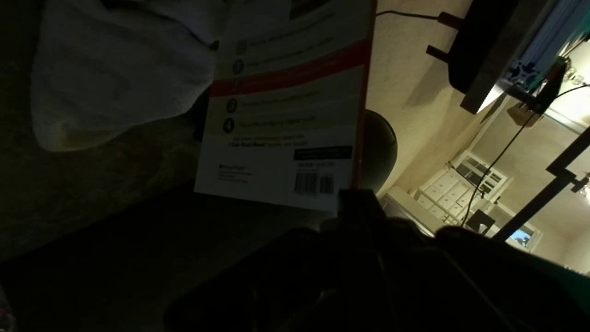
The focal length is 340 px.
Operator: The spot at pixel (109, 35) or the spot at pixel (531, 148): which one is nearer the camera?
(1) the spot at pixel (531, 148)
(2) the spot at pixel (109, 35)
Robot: 2
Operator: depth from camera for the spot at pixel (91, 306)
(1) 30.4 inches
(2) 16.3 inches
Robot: 2
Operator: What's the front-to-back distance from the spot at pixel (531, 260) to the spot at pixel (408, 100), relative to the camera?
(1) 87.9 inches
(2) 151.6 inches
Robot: 1
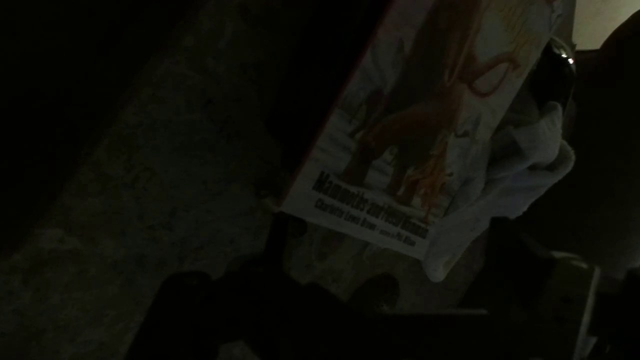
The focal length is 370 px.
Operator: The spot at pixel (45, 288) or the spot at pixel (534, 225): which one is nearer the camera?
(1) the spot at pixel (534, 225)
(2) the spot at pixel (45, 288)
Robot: 2
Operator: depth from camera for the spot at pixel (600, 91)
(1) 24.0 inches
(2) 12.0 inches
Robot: 1
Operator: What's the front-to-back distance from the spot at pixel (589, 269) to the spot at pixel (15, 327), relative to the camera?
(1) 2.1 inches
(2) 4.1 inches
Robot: 1
